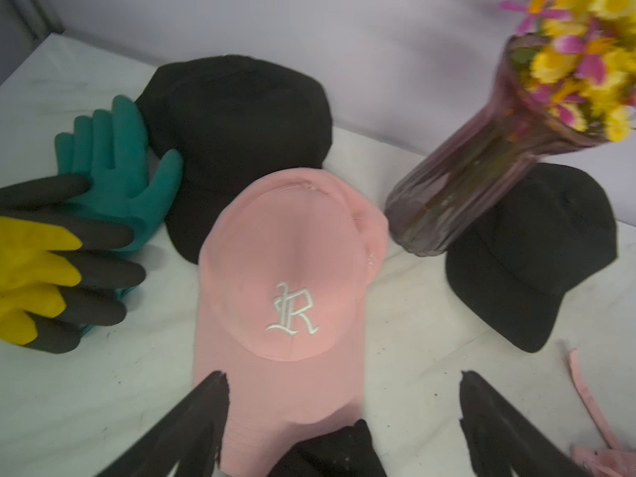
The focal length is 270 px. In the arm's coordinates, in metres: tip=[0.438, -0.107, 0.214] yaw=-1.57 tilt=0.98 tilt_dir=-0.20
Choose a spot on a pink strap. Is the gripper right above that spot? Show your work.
Pink strap: at (590, 403)
Going straight down, the gripper lands at: (292, 385)
Offset right in the picture: about 0.382 m
Offset up in the picture: about -0.021 m
Picture right, in the arm's axes = (cos(yaw), sin(yaw)) = (cos(-1.57), sin(-1.57)) = (0.001, -1.000)
Picture up, in the arm's axes = (-sin(yaw), cos(yaw)) = (1.000, 0.001)
Move = offset right * picture right + offset up * picture up = 0.382 * (0.001, -1.000) + (-0.021) * (1.000, 0.001) = (-0.021, -0.382) m
New position = tip + move = (0.438, -0.107) + (-0.021, -0.382) = (0.417, -0.489) m
Length of the move = sqrt((-0.021)^2 + (-0.382)^2) = 0.383 m
Lined up (within 0.02 m)? 0.383 >= 0.02, so no
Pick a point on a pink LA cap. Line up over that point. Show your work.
Pink LA cap: at (293, 251)
Going straight down, the gripper lands at: (292, 385)
Offset right in the picture: about -0.016 m
Offset up in the picture: about 0.095 m
Picture right, in the arm's axes = (cos(yaw), sin(yaw)) = (cos(-1.57), sin(-1.57)) = (0.001, -1.000)
Picture up, in the arm's axes = (-sin(yaw), cos(yaw)) = (1.000, 0.001)
Move = offset right * picture right + offset up * picture up = -0.016 * (0.001, -1.000) + 0.095 * (1.000, 0.001) = (0.095, 0.016) m
New position = tip + move = (0.438, -0.107) + (0.095, 0.016) = (0.533, -0.091) m
Length of the move = sqrt(0.095^2 + 0.016^2) = 0.096 m
Already lined up (within 0.02 m)? 0.096 >= 0.02, so no
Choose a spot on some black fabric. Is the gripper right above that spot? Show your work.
Black fabric: at (240, 113)
Going straight down, the gripper lands at: (292, 385)
Offset right in the picture: about -0.080 m
Offset up in the picture: about 0.221 m
Picture right, in the arm's axes = (cos(yaw), sin(yaw)) = (cos(-1.57), sin(-1.57)) = (0.001, -1.000)
Picture up, in the arm's axes = (-sin(yaw), cos(yaw)) = (1.000, 0.001)
Move = offset right * picture right + offset up * picture up = -0.080 * (0.001, -1.000) + 0.221 * (1.000, 0.001) = (0.221, 0.080) m
New position = tip + move = (0.438, -0.107) + (0.221, 0.080) = (0.659, -0.027) m
Length of the move = sqrt(0.221^2 + 0.080^2) = 0.235 m
Lined up (within 0.02 m)? 0.235 >= 0.02, so no
